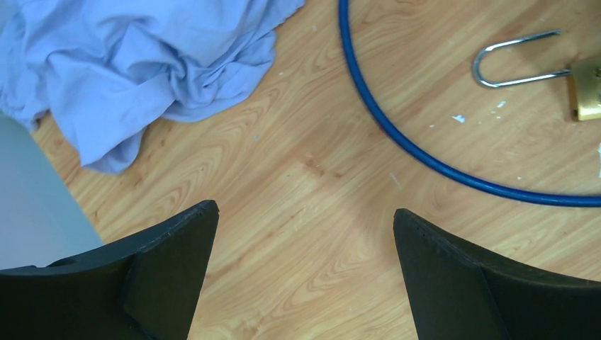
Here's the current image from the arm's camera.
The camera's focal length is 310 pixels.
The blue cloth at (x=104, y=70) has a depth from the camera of 31.9 cm.
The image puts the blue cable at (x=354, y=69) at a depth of 34.0 cm.
